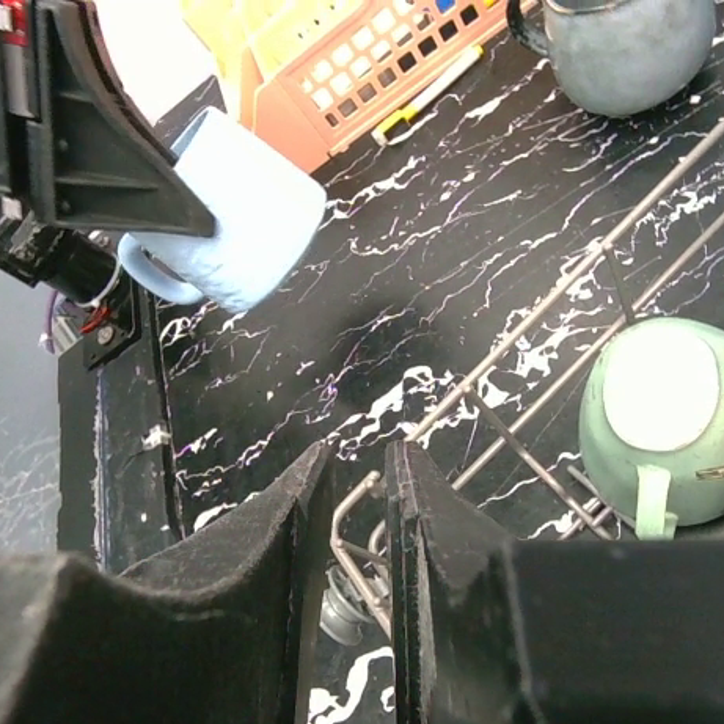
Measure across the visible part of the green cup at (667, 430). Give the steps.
Physical size ~ 9.2 cm
Edges: (628, 522), (712, 327)
Size in the image = sqrt((712 - 628)**2 + (522 - 327)**2) = 212 px
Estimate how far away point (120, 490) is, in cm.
49.9
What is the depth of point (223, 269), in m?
0.345
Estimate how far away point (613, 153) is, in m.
0.400
